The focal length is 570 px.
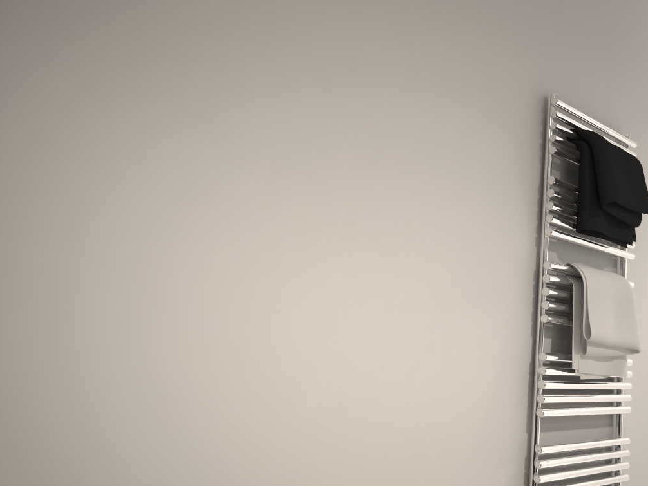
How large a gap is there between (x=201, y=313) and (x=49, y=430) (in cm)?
27

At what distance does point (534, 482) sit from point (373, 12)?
1.19 metres

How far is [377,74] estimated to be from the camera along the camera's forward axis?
119 cm

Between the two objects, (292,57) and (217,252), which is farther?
(292,57)

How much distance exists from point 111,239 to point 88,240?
0.11 feet

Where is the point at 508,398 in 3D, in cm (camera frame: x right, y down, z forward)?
(46, 39, 143)

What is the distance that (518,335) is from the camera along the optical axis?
147cm

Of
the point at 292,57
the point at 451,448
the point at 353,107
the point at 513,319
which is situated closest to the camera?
the point at 292,57

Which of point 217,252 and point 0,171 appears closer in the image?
point 0,171

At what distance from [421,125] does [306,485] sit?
2.55ft

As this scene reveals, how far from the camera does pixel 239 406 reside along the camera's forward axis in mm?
973

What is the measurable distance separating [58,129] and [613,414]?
163 centimetres

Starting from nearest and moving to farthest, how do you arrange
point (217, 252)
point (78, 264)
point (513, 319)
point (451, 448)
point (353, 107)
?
point (78, 264) < point (217, 252) < point (353, 107) < point (451, 448) < point (513, 319)

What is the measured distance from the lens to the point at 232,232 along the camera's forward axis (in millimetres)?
973

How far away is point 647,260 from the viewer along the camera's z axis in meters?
1.94

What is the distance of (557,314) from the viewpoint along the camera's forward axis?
1.58 m

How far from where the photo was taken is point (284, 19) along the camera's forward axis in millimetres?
1051

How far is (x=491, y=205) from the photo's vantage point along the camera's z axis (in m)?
1.42

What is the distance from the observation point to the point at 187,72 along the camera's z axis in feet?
3.05

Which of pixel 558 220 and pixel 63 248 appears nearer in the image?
pixel 63 248

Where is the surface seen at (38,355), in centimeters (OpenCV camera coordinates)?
(-39, 15, 78)

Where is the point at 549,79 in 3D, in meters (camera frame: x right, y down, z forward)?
(0.64, -0.46, 1.60)

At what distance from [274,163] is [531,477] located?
1.04m
